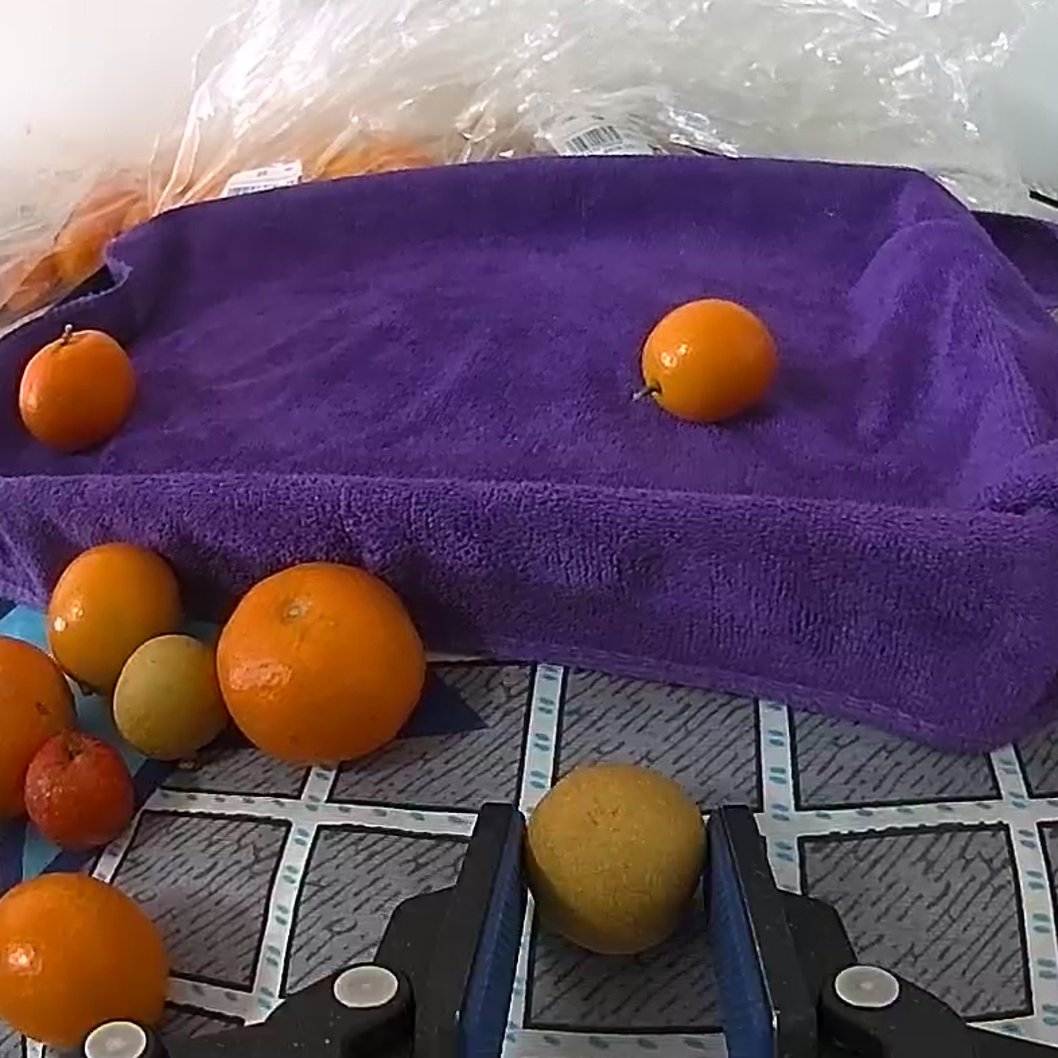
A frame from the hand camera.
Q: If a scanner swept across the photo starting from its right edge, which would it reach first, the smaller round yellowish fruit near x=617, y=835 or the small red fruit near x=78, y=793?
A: The smaller round yellowish fruit.
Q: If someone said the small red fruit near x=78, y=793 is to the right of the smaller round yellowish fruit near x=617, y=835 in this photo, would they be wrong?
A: Yes.
